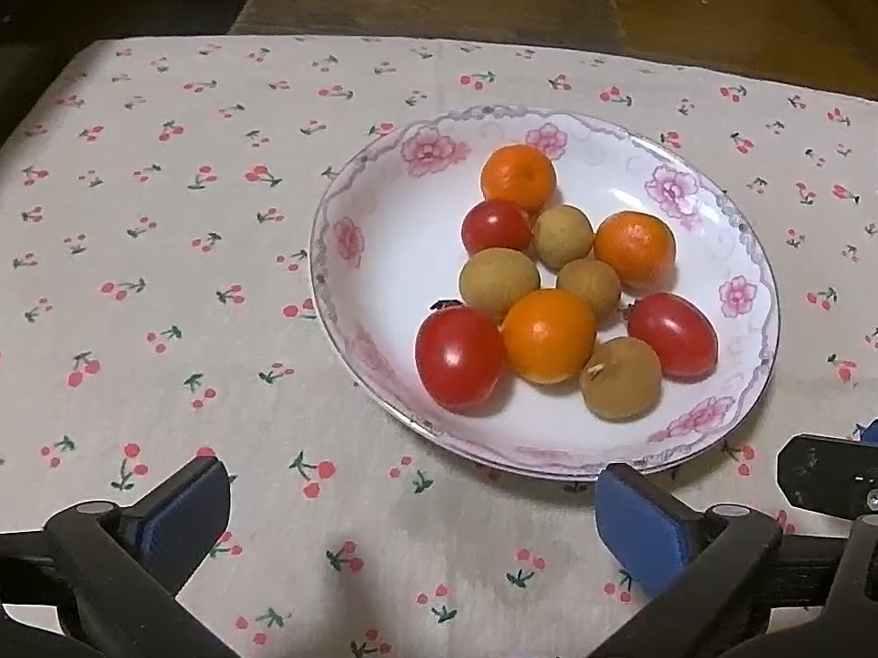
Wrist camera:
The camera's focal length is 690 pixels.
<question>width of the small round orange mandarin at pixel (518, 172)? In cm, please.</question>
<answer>3.2 centimetres</answer>
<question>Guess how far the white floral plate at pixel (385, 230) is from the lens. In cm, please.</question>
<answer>28.5 centimetres</answer>
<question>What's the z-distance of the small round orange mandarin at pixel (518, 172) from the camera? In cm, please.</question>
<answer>28.8 centimetres</answer>
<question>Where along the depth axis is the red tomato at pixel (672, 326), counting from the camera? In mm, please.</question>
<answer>243 millimetres</answer>
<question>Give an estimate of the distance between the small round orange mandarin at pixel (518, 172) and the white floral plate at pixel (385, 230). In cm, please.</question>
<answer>6.2 centimetres</answer>
